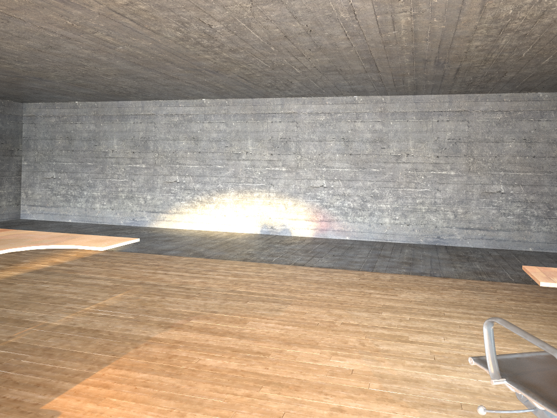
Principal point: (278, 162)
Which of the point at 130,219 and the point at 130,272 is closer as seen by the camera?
the point at 130,272

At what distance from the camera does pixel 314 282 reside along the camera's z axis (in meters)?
5.08

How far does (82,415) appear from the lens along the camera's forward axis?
90.7 inches

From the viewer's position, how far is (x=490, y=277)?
5823mm

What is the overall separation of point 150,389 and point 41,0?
10.2 ft

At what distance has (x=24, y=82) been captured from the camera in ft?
26.0

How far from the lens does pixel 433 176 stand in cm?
831

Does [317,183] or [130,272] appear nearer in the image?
[130,272]

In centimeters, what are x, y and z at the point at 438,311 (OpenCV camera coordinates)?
(137, 128, 412)

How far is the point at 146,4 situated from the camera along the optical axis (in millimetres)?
3916

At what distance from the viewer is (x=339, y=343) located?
3.33 meters

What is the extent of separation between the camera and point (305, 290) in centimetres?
473

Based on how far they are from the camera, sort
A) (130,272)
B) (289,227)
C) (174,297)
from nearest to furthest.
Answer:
1. (174,297)
2. (130,272)
3. (289,227)

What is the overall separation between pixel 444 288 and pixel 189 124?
620cm

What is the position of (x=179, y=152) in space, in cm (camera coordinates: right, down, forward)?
(-200, -21, 968)

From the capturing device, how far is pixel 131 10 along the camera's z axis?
160 inches

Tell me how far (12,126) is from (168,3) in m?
8.25

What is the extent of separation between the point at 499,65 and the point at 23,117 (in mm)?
9739

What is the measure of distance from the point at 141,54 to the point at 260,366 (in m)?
4.05

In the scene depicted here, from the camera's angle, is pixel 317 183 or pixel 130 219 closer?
pixel 317 183

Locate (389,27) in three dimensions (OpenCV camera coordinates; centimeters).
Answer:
(102, -124, 442)

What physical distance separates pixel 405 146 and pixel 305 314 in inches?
203

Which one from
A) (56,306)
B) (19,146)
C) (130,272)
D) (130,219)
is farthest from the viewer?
(19,146)
